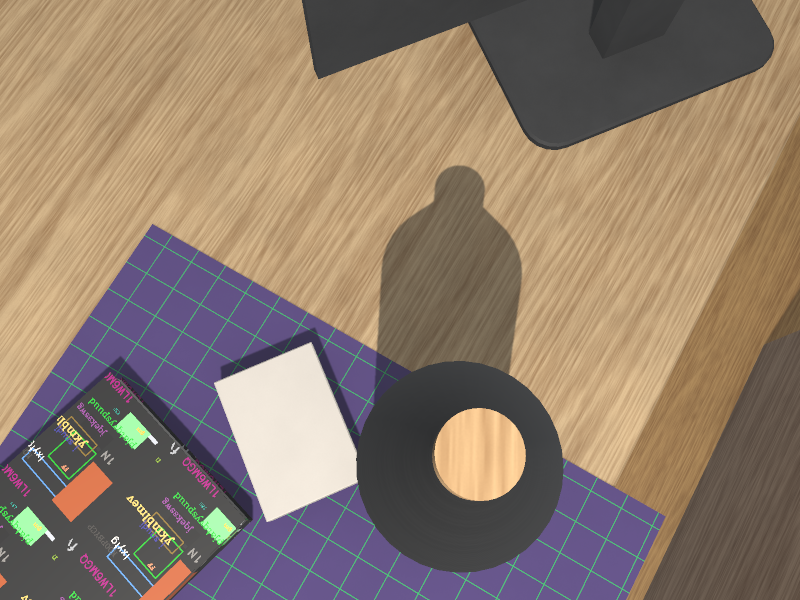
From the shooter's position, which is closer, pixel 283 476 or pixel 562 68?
pixel 283 476

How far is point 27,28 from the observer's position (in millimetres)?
646

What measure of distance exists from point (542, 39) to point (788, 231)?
3.503 feet

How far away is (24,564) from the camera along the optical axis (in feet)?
1.71

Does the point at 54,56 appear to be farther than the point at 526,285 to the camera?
Yes

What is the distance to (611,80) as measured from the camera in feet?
2.07

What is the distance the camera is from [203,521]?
530 mm

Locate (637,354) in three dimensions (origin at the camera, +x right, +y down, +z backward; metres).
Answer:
(0.175, 0.040, -0.588)

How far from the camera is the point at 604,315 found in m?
0.59

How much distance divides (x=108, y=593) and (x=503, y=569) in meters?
0.26

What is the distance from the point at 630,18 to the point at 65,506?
52.4 cm

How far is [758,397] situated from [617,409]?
0.89 meters

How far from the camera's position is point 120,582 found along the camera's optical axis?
20.49 inches

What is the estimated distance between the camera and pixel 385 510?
0.32 meters

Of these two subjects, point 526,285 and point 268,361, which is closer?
point 268,361

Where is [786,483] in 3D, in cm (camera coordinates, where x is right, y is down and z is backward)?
(52.0, 24.7, -107.6)

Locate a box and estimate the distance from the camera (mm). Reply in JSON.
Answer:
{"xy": [289, 431], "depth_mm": 544}

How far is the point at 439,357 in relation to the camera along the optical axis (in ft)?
1.92
